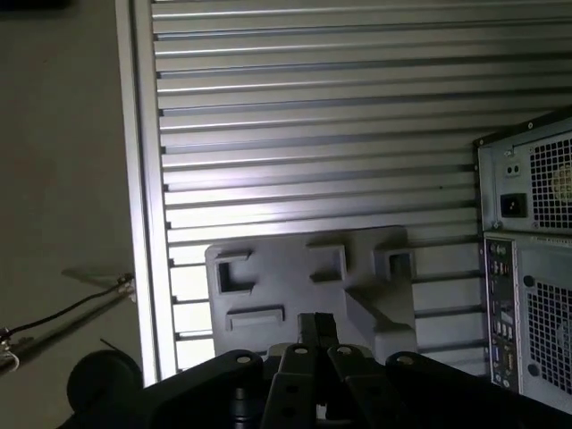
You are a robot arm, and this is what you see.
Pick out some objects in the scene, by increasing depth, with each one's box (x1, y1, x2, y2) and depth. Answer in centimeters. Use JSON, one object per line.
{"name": "computer tower", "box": [475, 108, 572, 413], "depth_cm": 33.4}
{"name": "gray plastic board", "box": [206, 226, 416, 360], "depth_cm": 37.2}

